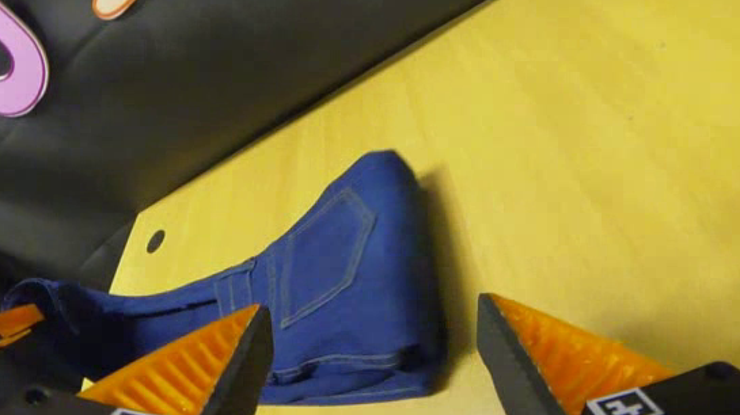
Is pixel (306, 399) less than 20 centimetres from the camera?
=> no
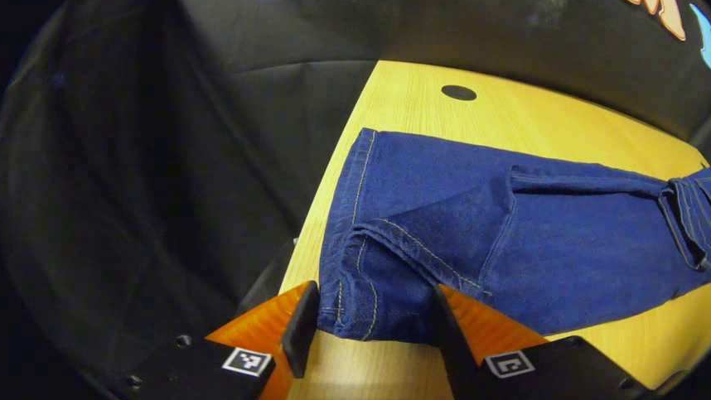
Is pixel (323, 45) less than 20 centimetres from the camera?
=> no
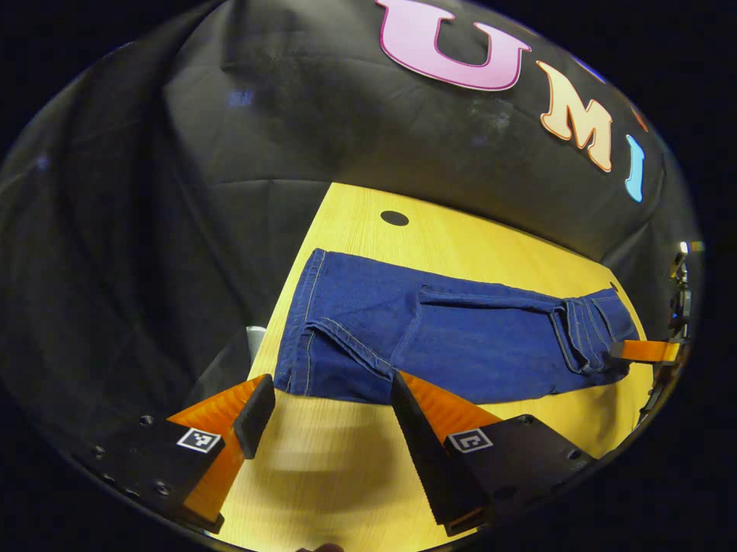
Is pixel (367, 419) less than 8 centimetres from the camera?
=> no
